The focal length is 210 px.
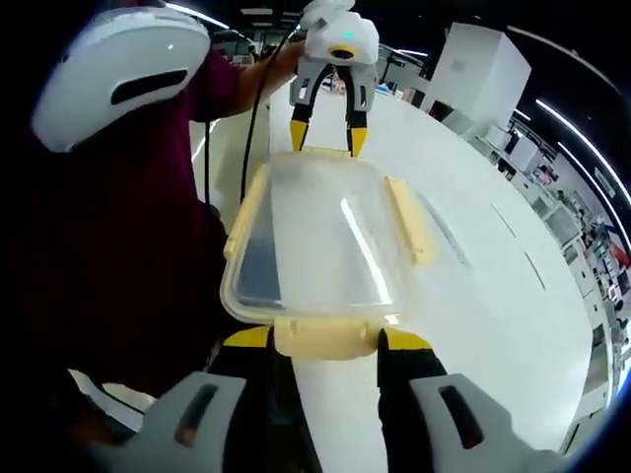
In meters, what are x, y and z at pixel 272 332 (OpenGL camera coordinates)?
(-0.030, -0.050, -0.102)

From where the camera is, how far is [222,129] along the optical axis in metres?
2.054

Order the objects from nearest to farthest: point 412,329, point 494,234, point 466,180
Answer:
point 412,329 < point 494,234 < point 466,180

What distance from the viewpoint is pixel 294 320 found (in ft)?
0.360

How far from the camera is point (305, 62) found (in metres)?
0.177

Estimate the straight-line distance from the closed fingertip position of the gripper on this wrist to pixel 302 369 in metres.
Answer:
0.060

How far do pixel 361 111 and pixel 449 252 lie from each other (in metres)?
0.228

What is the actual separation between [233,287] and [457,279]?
267mm

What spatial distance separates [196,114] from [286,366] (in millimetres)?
419

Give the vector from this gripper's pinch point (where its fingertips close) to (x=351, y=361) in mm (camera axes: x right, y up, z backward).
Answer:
(9, -48, -27)

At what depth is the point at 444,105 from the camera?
6.666ft

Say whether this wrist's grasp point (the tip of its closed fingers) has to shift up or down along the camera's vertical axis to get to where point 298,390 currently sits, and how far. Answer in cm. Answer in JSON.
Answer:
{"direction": "down", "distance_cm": 6.3}

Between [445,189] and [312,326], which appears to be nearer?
[312,326]

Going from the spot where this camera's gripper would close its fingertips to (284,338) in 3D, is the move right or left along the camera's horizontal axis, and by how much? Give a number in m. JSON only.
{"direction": "left", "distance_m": 0.035}

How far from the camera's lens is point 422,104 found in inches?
104.81

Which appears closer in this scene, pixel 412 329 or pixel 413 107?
pixel 412 329

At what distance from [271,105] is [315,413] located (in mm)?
706

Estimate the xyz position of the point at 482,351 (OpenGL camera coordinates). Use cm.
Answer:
(19.0, -13.7, -17.5)

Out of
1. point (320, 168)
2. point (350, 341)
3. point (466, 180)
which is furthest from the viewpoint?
point (466, 180)

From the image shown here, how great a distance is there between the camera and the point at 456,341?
181 mm

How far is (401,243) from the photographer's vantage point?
6.81 inches

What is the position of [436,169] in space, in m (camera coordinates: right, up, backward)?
(0.280, 0.180, -0.465)

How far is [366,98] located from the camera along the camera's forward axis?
0.204 metres

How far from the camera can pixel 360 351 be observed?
0.108 m

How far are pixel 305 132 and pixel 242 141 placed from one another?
2.111 m

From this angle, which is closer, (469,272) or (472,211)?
(469,272)
